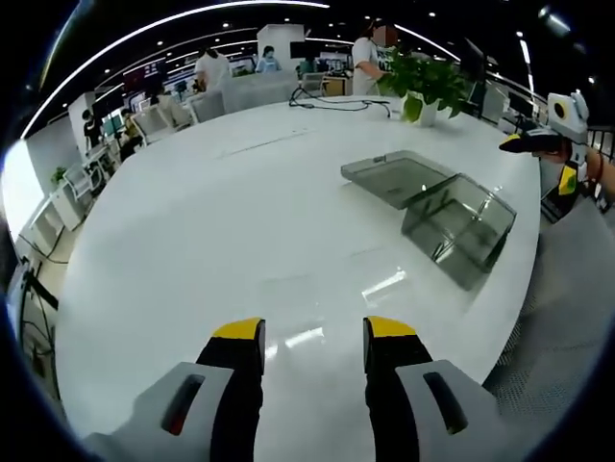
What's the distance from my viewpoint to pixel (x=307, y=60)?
2828 mm
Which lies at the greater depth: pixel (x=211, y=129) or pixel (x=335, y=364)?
pixel (x=211, y=129)
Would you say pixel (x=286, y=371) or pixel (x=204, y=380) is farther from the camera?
pixel (x=286, y=371)
